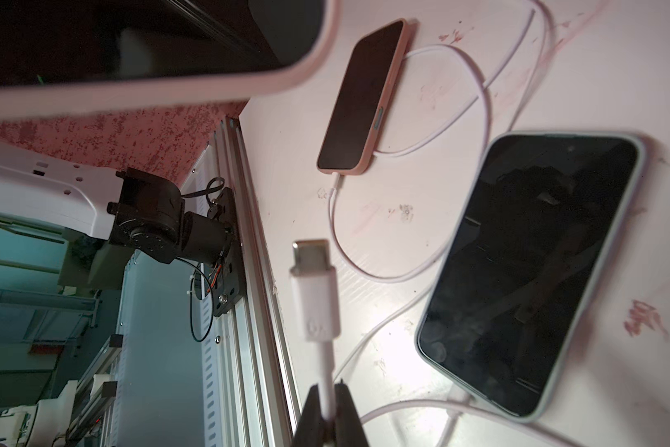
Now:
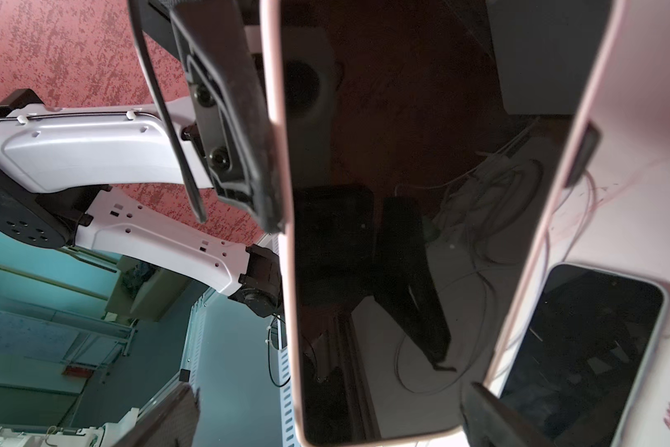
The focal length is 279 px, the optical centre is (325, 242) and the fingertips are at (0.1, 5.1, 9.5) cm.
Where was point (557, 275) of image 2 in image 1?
[502, 154]
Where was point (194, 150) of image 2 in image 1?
out of view
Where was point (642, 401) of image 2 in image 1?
[598, 302]
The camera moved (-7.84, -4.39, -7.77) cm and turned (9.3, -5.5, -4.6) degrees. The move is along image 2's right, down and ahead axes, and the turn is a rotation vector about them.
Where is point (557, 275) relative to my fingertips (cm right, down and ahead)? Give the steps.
Same point in image 1: (502, 154)
Lens distortion: small, but non-square pixels can throw off triangulation
Depth by eye ≈ 25.2 cm
Right of the camera ≈ 21.1 cm
Down from the camera ≈ 2.9 cm
Offset = (right, down, depth) - fingertips = (21.1, 2.9, 25.2) - (0.1, 5.1, 9.5) = (21.0, -2.2, 15.7) cm
Would the fingertips close on that exact spot? no
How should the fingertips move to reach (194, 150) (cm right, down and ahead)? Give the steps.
Same point in image 1: out of view, so can't triangulate
Depth by eye ≈ 22.1 cm
Right of the camera ≈ -10.4 cm
Down from the camera ≈ -6.7 cm
Offset = (right, down, depth) - fingertips = (-10.4, -6.7, 22.1) - (0.1, 5.1, 9.5) = (-10.5, -11.8, 12.6) cm
Would the fingertips close on that exact spot? no
